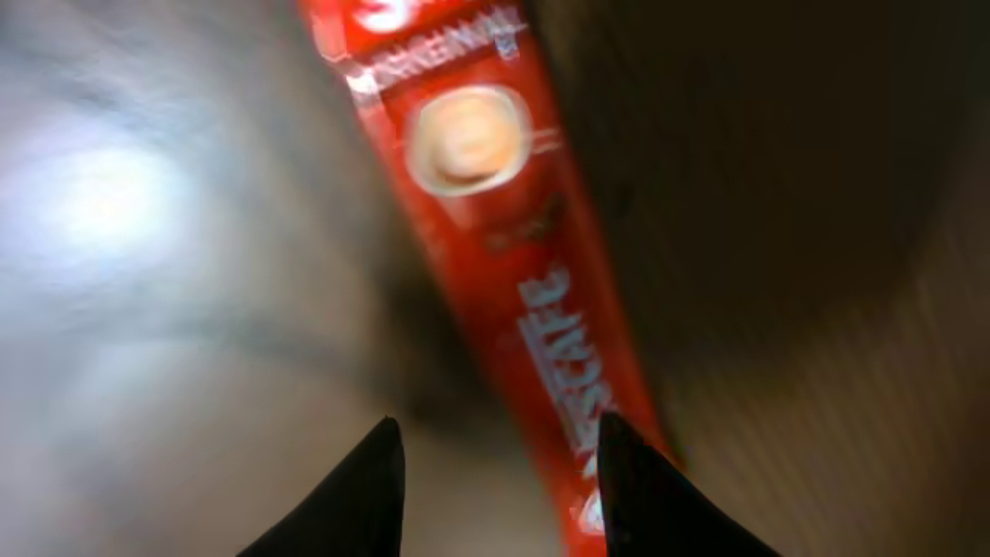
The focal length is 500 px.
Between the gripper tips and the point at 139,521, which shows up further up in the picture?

The gripper tips

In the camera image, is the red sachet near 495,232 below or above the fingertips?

Above

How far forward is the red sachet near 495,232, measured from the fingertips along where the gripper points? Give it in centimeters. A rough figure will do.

1 centimeter

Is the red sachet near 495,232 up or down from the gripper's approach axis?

Up

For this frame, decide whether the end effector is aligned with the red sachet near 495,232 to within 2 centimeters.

No

